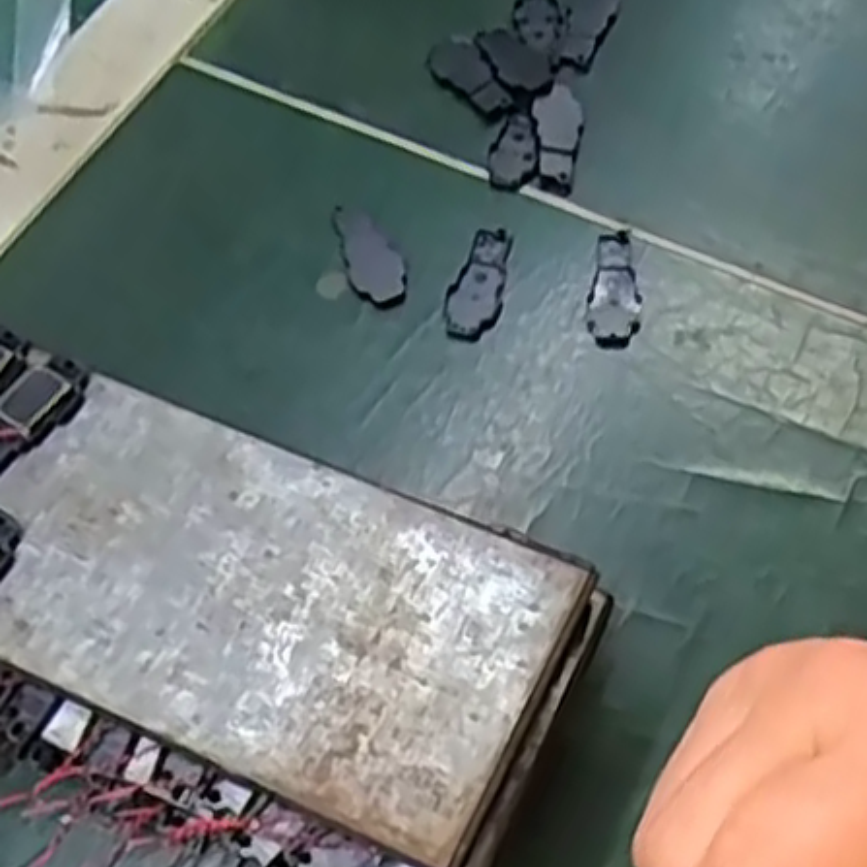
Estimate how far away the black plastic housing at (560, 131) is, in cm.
37.3
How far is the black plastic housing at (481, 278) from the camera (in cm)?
34.8
